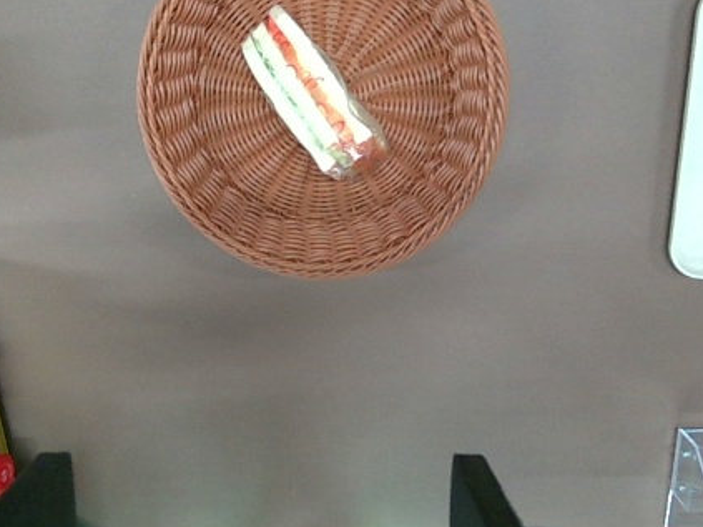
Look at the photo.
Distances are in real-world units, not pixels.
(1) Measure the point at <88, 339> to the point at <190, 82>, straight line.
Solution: 27.9 cm
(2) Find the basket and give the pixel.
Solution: <216, 168>
